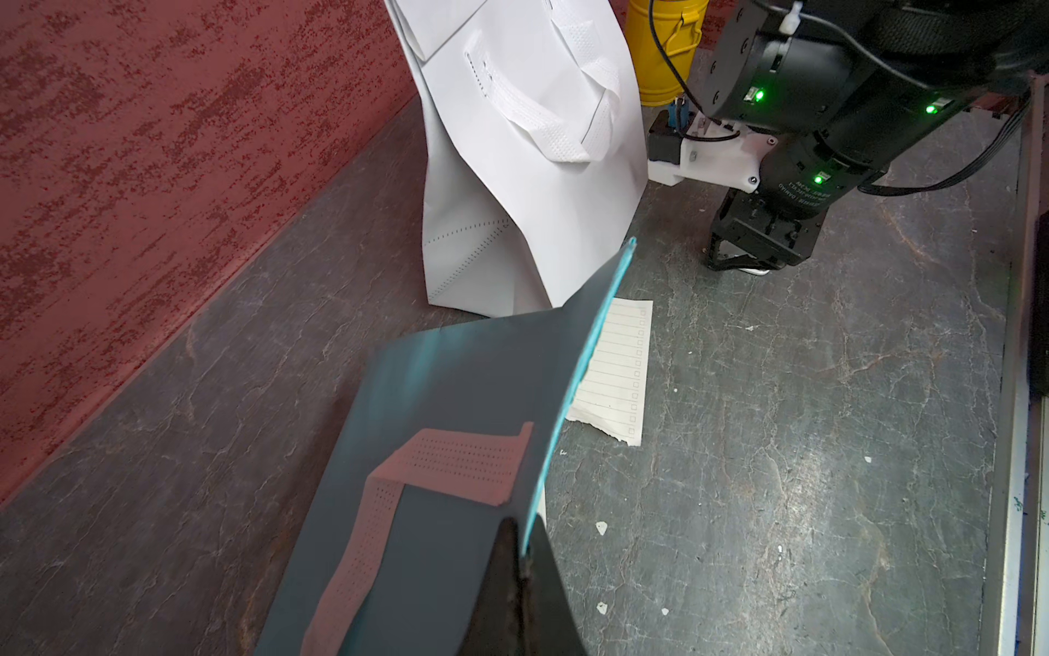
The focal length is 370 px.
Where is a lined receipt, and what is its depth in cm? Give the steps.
Pixel: (610, 394)
Edges: (602, 431), (652, 307)
Size in the image = √((652 − 602)² + (431 − 307)²) = 134 px
Physical size ≈ 12.6 cm
Distance from the camera = focal length × physical size / size in the image = 370 × 12.6 / 134 = 34.8 cm
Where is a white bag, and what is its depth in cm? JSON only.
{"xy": [522, 69], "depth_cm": 25.4}
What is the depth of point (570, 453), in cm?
31.5
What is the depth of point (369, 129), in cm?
53.5
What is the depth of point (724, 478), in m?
0.295
